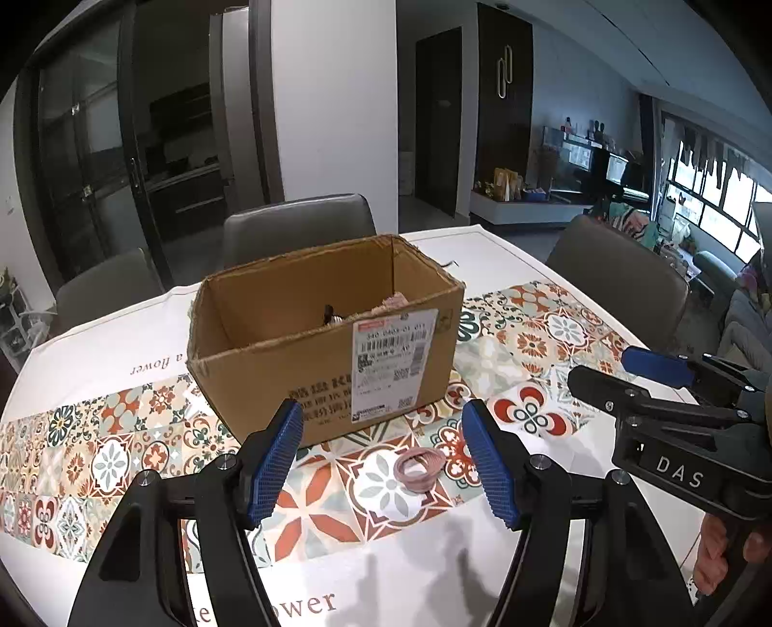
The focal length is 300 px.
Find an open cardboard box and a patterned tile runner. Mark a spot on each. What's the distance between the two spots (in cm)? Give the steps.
Open cardboard box: at (309, 381), depth ≈ 23.1 cm
Patterned tile runner: at (555, 333), depth ≈ 42.5 cm
Gap in the image plane ≈ 34.2 cm
Depth gap = 42.5 - 23.1 = 19.4 cm
Distance = sqrt(gap in the image plane^2 + depth gap^2) = sqrt(34.2^2 + 19.4^2) = 39.3 cm
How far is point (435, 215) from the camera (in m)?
2.93
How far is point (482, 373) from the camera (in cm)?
36.9
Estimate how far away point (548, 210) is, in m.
2.32
